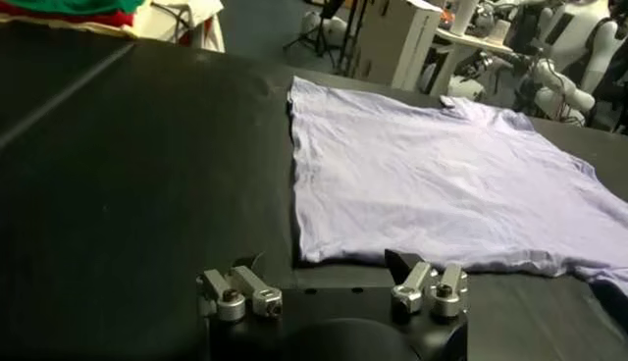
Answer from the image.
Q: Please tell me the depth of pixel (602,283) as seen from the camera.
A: approx. 35.1 centimetres
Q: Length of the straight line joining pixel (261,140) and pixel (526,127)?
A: approx. 57.6 centimetres
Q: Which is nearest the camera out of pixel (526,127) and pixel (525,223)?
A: pixel (525,223)
